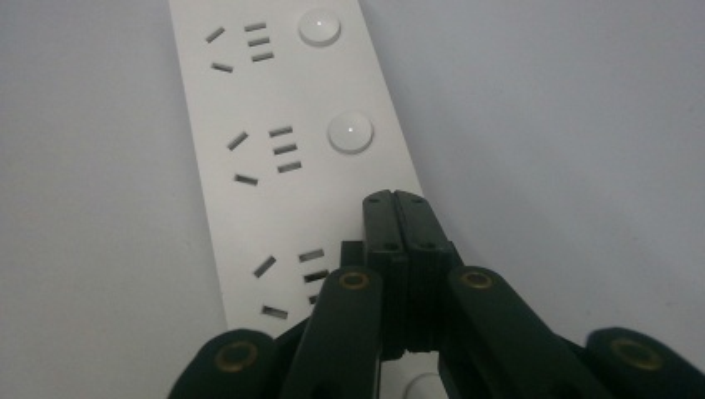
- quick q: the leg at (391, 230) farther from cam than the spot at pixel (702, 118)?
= no leg visible
